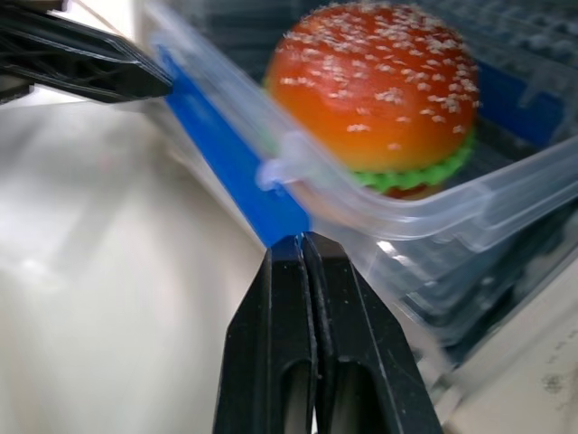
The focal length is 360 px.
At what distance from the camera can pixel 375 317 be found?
0.210 feet

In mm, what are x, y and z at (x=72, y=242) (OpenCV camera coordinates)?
(-111, 14, 186)

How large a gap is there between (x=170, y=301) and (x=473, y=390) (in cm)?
13.0

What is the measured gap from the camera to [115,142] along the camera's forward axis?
25.9cm

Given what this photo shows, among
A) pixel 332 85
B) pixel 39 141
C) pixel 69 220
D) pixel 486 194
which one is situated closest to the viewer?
pixel 486 194

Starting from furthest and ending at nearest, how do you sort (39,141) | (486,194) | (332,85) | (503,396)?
1. (39,141)
2. (332,85)
3. (503,396)
4. (486,194)

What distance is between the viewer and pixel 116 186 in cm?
22.4

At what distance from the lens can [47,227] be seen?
19.1cm

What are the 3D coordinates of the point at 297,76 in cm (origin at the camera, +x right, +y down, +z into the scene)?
(0.5, -5.9, 14.9)

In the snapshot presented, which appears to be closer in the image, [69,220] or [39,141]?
[69,220]

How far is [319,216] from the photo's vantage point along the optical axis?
107 millimetres

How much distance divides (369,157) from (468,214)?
0.184ft

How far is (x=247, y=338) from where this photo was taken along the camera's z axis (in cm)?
6.1

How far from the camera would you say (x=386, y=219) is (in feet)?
0.30

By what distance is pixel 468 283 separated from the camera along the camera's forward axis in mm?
152

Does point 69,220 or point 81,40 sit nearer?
point 81,40

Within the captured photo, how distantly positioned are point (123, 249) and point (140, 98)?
0.261ft

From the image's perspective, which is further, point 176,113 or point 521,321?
point 176,113

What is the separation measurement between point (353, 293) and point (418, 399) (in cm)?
2.0

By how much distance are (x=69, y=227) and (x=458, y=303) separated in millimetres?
196

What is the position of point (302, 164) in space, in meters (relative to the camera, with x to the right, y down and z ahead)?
(0.006, -0.016, 0.108)

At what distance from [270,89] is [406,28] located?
0.06 m

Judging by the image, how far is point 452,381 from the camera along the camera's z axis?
0.12 meters
